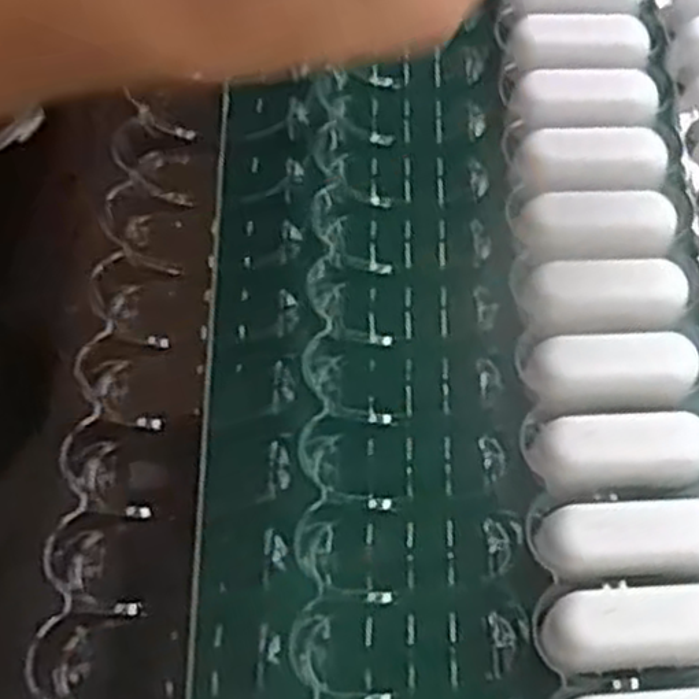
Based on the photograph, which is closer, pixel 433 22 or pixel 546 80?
pixel 433 22

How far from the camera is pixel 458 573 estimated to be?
0.350 m

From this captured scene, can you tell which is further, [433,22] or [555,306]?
[555,306]

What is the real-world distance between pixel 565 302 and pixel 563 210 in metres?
0.039

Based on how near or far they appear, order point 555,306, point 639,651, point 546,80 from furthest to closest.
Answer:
point 546,80, point 555,306, point 639,651

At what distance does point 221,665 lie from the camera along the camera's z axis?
346mm

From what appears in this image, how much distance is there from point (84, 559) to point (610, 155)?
0.244m

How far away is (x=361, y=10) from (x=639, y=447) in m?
0.173

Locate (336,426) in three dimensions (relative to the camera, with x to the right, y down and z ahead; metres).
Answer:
(-0.002, 0.027, 0.371)

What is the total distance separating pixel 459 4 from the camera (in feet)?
1.042

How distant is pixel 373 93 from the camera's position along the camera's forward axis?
42.8 centimetres

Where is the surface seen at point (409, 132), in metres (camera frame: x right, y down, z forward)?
(0.027, -0.094, 0.421)

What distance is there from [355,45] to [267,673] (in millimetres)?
206

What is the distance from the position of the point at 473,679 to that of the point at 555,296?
137 mm

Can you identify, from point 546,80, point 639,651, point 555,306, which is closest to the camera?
point 639,651

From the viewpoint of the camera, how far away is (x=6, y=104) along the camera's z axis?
346 mm

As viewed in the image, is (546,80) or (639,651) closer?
(639,651)

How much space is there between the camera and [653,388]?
347 mm

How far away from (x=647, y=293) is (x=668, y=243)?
28mm

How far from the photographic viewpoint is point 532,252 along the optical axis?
377 millimetres

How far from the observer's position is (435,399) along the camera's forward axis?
1.232 ft

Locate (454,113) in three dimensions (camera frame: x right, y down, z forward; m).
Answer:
(0.047, -0.105, 0.424)

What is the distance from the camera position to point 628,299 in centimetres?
36.0
